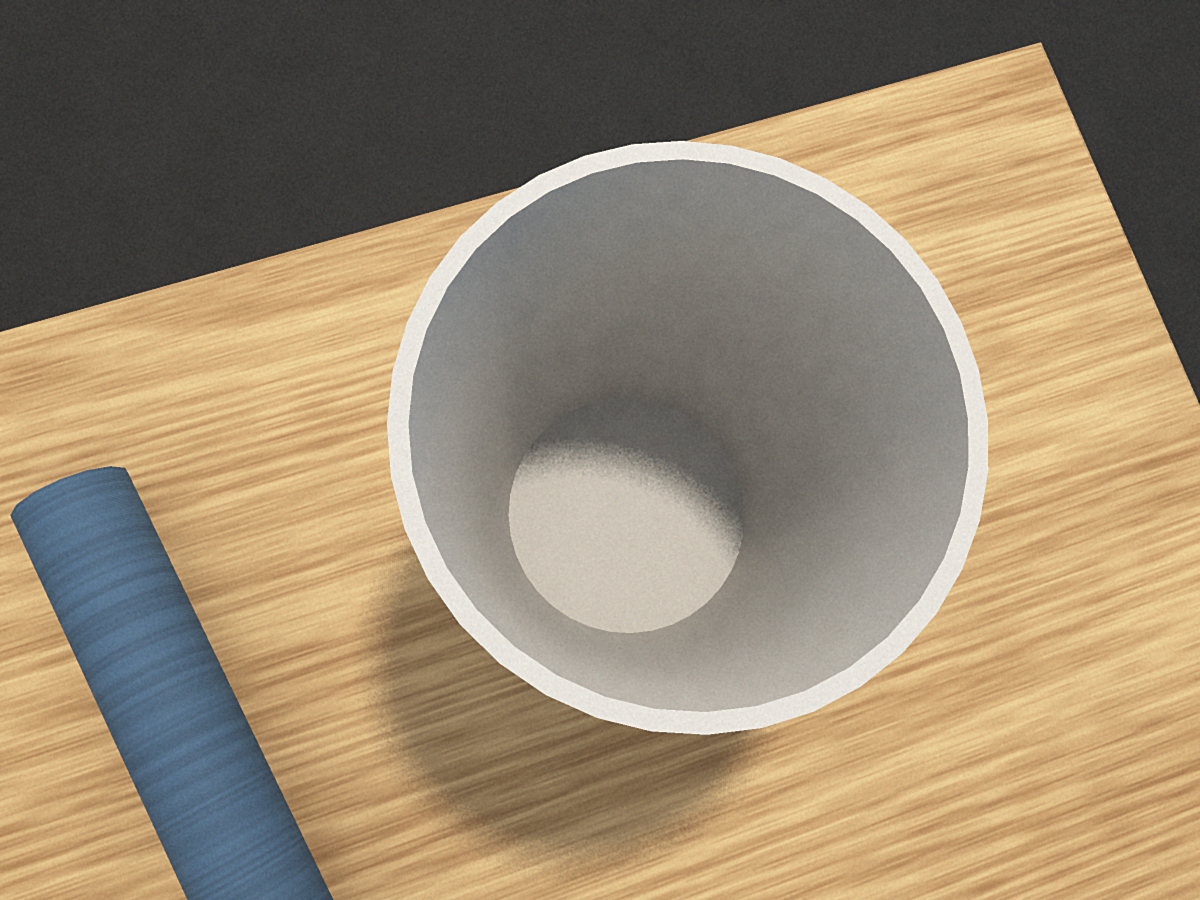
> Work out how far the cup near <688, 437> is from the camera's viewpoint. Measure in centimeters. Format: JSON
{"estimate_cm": 25.6}
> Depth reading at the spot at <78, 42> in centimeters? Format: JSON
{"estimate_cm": 124.9}
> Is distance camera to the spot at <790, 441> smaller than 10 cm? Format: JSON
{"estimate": false}
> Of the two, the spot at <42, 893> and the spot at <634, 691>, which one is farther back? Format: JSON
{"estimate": "spot at <42, 893>"}
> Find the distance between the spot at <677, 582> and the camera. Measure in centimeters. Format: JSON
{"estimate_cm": 24.9}
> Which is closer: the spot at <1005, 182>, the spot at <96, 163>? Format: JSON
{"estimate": "spot at <1005, 182>"}
